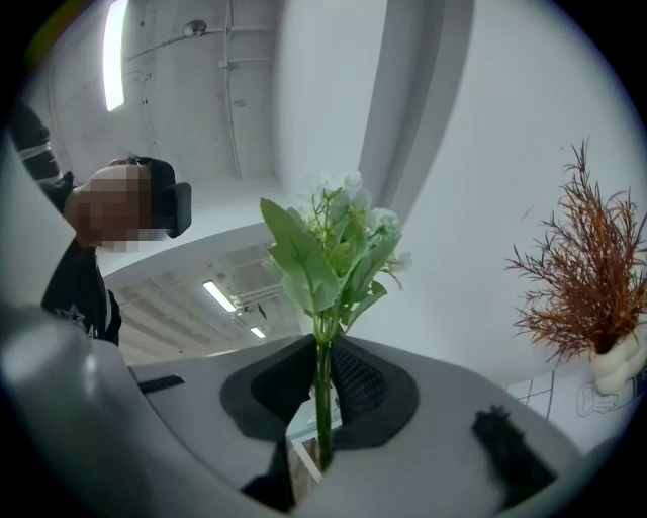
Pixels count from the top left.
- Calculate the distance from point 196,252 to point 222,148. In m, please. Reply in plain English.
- I get 1.37 m.
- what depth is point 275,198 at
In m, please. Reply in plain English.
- The depth is 1.40 m.
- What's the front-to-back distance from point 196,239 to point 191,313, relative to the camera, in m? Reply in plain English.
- That's about 2.17 m.
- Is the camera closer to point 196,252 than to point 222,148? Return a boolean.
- true
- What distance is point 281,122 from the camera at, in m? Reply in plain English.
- The camera is 1.01 m from point 281,122.
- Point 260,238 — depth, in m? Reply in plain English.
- The camera is 1.26 m from point 260,238.
